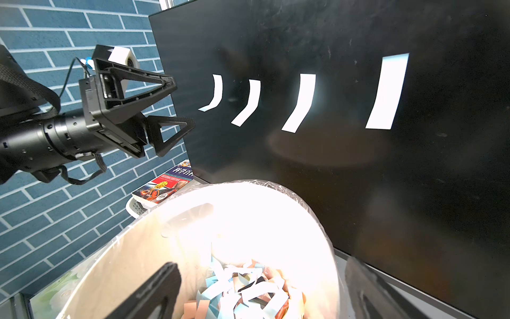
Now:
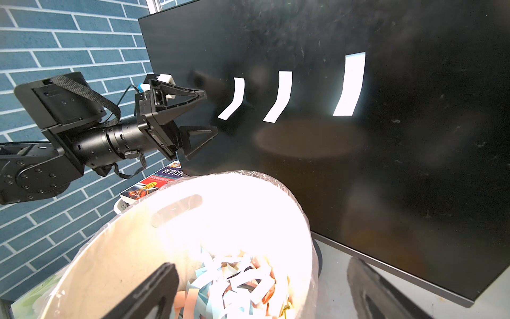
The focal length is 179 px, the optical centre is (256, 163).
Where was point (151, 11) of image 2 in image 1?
[163, 7]
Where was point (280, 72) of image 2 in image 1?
[302, 75]
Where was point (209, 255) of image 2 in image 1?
[220, 265]
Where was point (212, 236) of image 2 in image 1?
[223, 245]
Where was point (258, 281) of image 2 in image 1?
[271, 295]
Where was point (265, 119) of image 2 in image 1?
[285, 126]
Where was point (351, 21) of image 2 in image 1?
[392, 16]
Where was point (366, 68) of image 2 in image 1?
[409, 73]
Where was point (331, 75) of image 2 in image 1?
[363, 79]
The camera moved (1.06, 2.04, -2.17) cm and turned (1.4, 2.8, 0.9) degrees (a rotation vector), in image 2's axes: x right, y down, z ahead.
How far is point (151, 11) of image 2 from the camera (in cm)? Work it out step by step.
Match in image 1: (163, 7)
Lens distortion: small, but non-square pixels can throw off triangulation
Depth ~ 66.8 cm
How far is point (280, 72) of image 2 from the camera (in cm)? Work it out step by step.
Match in image 1: (302, 75)
Lens distortion: small, but non-square pixels can throw off triangulation
Depth ~ 24.9 cm
